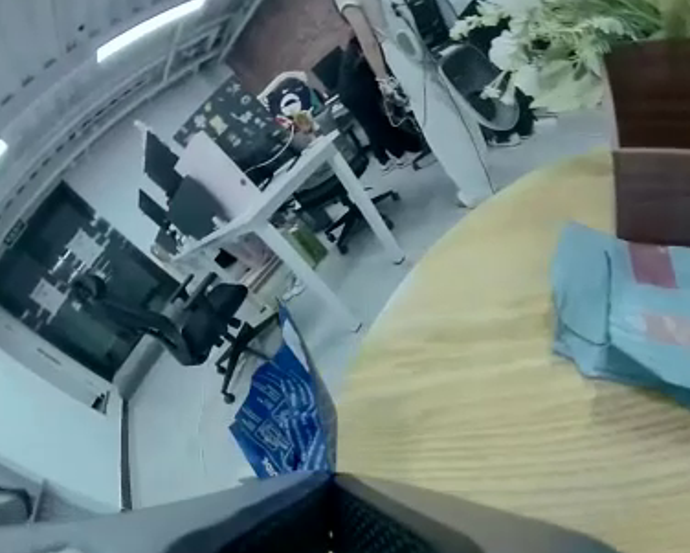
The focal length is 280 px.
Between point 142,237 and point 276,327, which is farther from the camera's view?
point 142,237

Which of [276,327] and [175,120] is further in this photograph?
[175,120]

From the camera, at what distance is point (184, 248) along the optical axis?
1.983 m

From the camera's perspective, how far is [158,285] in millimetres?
3699

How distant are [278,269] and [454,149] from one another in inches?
55.27

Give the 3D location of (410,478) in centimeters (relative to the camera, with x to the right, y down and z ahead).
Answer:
(4.1, 11.7, 13.3)

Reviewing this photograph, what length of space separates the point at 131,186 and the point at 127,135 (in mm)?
759

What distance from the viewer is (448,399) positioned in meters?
0.160

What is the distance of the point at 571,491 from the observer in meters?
0.084

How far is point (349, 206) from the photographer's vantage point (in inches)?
82.21

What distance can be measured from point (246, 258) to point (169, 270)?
2.502m

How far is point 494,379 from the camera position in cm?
15.2

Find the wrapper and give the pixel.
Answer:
(285,403)

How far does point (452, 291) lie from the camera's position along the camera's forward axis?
228 millimetres

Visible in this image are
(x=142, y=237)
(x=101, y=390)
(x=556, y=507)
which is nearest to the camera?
(x=556, y=507)

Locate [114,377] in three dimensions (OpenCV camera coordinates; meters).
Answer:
(-3.363, 1.316, 3.086)

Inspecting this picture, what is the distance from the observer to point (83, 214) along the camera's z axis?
117.50 inches

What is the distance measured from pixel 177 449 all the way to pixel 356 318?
1.588 metres
